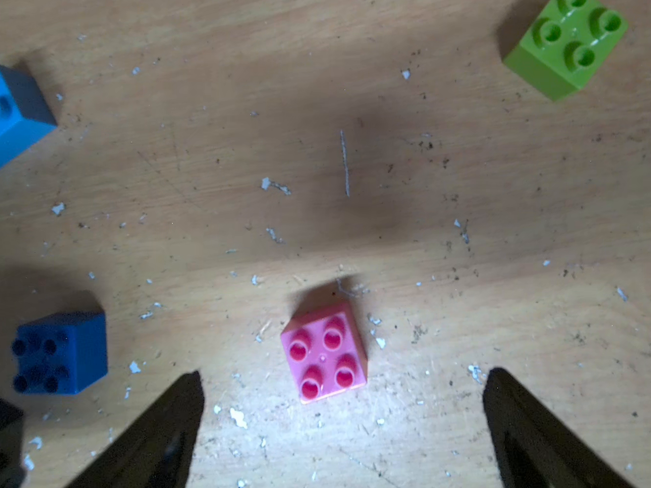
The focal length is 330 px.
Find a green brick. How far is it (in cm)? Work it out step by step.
Pixel: (566, 45)
Edges: (536, 19), (598, 67)
Apparent size = √((598 - 536)² + (67 - 19)²) = 78 px
Physical size ≈ 3.1 cm
Depth = focal length × physical size / apparent size = 330 × 3.1 / 78 = 13.1 cm
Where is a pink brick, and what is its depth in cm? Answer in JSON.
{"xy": [320, 337], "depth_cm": 14.6}
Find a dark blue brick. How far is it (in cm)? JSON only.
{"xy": [59, 347], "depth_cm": 15.9}
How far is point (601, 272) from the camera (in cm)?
15.3
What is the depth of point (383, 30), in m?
0.165
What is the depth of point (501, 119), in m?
0.158
